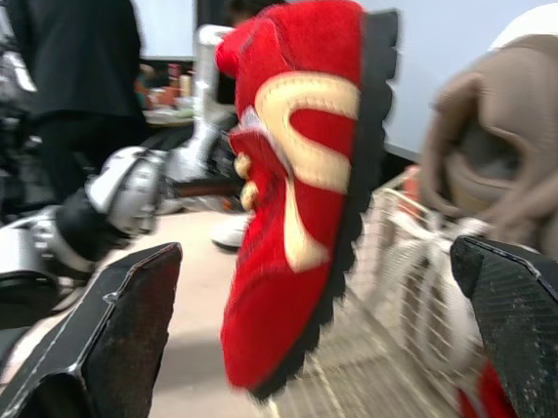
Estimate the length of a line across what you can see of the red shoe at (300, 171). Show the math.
True size ~ 13.9 cm
Edge pixels: (290, 376), (309, 1)
Size in pixels = sqrt((309 - 290)**2 + (376 - 1)**2) = 375 px
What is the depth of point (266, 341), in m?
0.147
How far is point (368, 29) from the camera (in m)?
0.125
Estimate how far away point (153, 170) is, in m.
0.312
